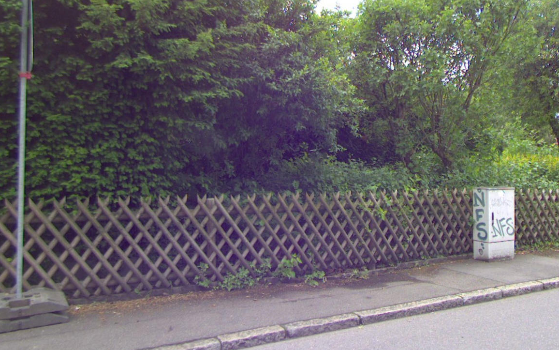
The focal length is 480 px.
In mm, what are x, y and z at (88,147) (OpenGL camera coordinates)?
(-1969, 269, -5000)

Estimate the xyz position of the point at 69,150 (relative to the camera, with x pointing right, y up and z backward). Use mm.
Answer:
(-2139, 242, -4950)

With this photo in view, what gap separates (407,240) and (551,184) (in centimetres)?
450

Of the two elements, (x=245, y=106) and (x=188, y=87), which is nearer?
(x=188, y=87)

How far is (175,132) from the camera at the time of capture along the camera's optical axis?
19.2 ft

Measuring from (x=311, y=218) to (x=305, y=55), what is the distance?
2.11m

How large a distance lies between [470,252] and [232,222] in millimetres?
4125

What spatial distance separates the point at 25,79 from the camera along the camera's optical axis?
4.50 metres

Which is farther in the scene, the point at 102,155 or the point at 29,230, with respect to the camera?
the point at 102,155

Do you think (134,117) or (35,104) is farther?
(134,117)

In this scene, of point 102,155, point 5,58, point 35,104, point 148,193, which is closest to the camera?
point 5,58

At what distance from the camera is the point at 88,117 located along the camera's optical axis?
16.6 ft

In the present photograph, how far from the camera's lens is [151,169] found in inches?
229

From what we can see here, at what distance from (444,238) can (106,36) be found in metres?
5.58

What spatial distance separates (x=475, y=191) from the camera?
7.53 meters

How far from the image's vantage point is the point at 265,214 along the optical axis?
5969mm

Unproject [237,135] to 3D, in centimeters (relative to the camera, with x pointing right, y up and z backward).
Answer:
(-52, 47, -599)

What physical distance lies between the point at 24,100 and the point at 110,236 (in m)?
1.62

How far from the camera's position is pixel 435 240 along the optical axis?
7376mm

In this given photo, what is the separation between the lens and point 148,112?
534 cm

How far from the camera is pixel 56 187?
196 inches

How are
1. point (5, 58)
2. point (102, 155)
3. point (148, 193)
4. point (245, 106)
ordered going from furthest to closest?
1. point (245, 106)
2. point (148, 193)
3. point (102, 155)
4. point (5, 58)

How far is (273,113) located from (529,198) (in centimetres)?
610
